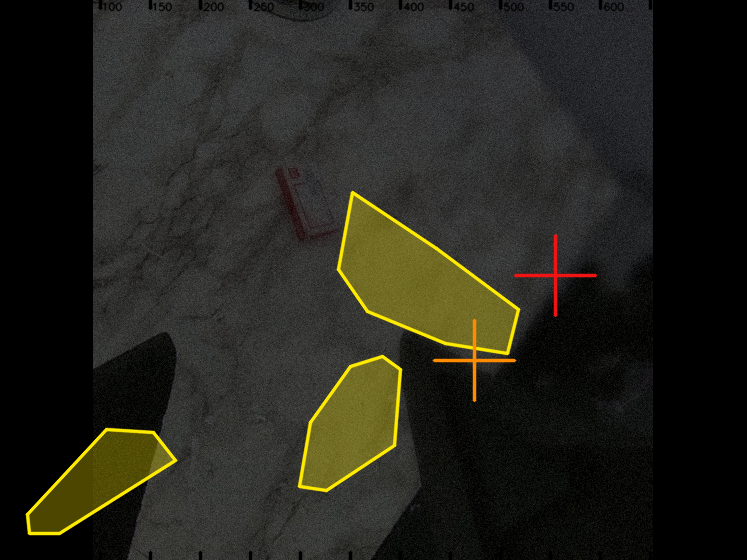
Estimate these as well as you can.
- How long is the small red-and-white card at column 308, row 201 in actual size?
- 2.8 inches
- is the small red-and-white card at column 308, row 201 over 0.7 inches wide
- yes
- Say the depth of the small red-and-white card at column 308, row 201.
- 15.9 inches
